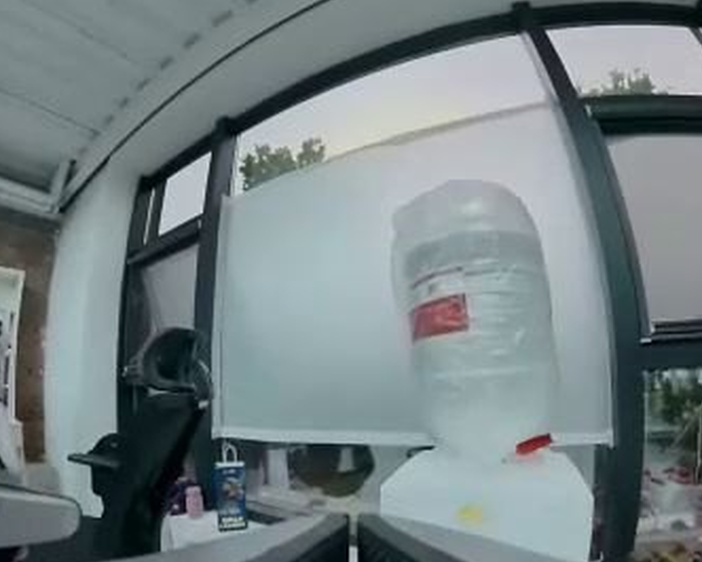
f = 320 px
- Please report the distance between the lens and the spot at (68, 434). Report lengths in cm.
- 164.5 centimeters
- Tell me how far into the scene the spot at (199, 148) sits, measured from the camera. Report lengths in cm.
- 210.5 centimeters
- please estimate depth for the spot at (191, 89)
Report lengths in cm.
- 173.0 centimeters
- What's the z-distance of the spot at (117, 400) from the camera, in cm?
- 179.5 centimeters
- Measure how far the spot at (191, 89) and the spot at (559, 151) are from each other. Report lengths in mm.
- 1926 millimeters
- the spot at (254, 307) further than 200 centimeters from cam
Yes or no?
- No
